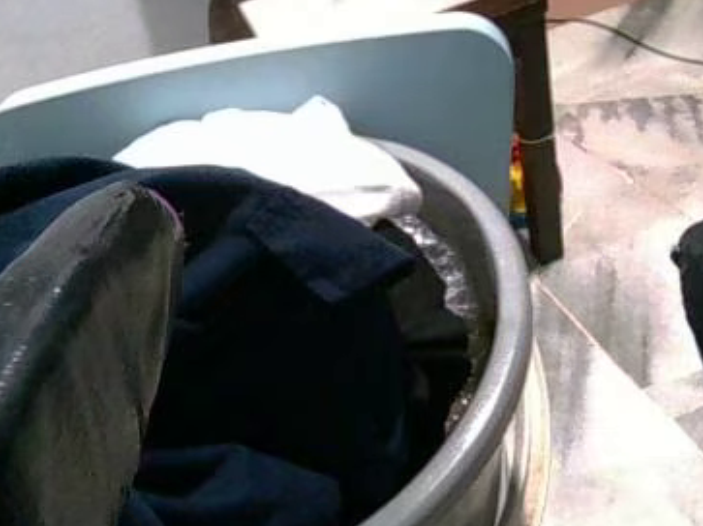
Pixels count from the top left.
Is point (22, 151) nearer to the point the photo was taken from than point (303, 209)? (Y/N)
N
How far is point (645, 279) from where the picture was taken? A rough figure will do.
~117 cm
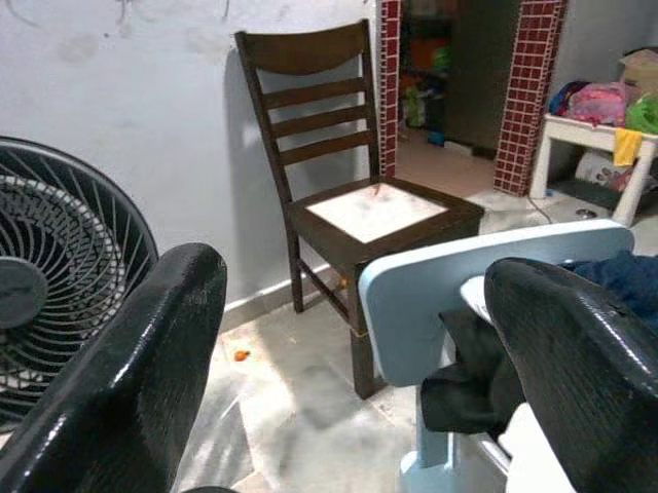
Is point (143, 16) nearer to the point the photo was taken from than point (331, 209)? (Y/N)
Y
How far is point (462, 229) from where the picture was taken? A rough figure will do.
~106 cm
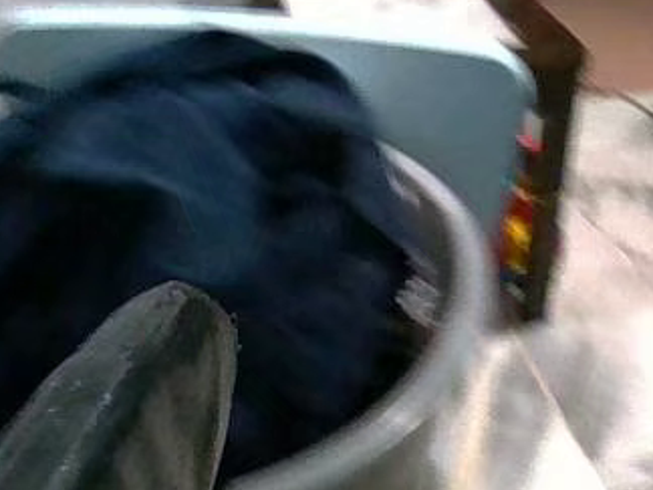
Is point (99, 398) nearer to the point the photo was taken from than point (480, 146)? (Y/N)
Y
How far is point (134, 426) from where the picture was taken? A rough figure will do.
~7 cm
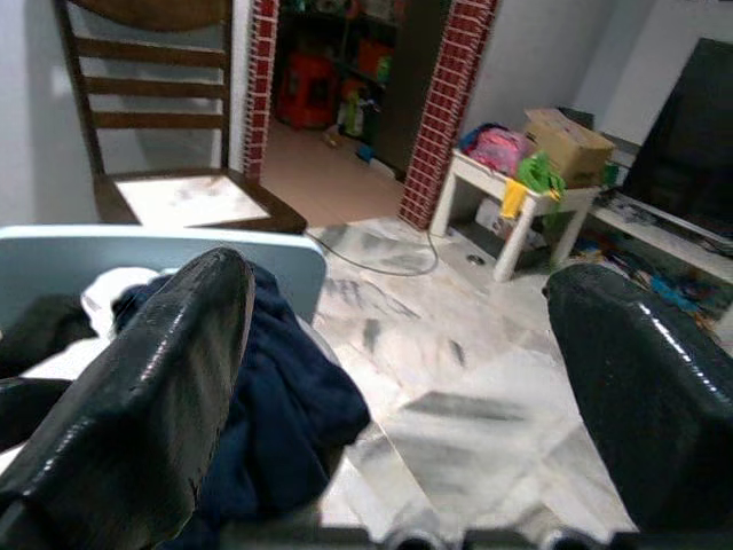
Is point (237, 308) nearer to the point the photo was taken from than point (546, 460)? (Y/N)
Y
How far is point (288, 473) from where the picture was taken? A rough figure will do.
~33 cm
